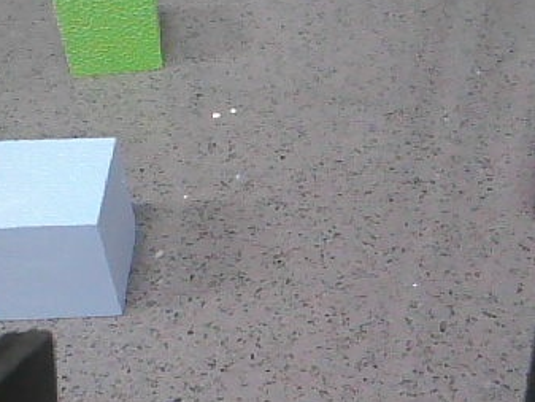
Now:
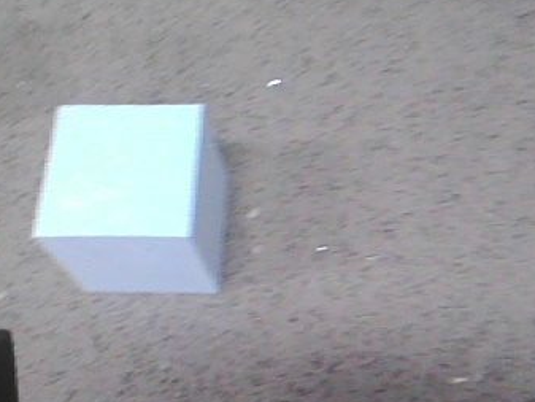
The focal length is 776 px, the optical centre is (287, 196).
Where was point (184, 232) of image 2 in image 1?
[95, 222]
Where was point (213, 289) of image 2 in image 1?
[117, 309]
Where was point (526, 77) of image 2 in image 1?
[393, 152]
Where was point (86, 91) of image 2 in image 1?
hidden
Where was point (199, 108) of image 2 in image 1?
[110, 140]
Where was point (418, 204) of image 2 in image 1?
[304, 241]
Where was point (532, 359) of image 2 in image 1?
[406, 351]
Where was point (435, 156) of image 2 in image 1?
[319, 207]
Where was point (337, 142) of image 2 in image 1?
[234, 200]
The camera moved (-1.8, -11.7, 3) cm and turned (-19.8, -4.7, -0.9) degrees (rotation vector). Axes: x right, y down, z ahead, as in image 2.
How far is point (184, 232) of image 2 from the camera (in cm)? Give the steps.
Match in image 1: (95, 222)
Lens distortion: small
Corrected for the turn = (95, 222) rotated by (19.8, 4.7, 0.9) degrees = (156, -55)
Disparity in y = -55 - 232 = -287 px
Pixels from centre = -55 - 196 = -251 px
Depth = (focal length × move down - pixels from centre × move ahead) / disparity = (776 × (-11.7) - (-251) × 3) / (-287) = (-9079.2 - (-753)) / (-287) = -8326.2 / (-287) = 29.0 cm
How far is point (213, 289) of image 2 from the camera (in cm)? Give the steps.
Match in image 1: (117, 309)
Lens distortion: small
Corrected for the turn = (117, 309) rotated by (19.8, 4.7, 0.9) degrees = (182, 36)
Disparity in y = 36 - 289 = -253 px
Pixels from centre = 36 - 196 = -160 px
Depth = (focal length × move down - pixels from centre × move ahead) / disparity = (776 × (-11.7) - (-160) × 3) / (-253) = (-9079.2 - (-480)) / (-253) = -8599.2 / (-253) = 34.0 cm
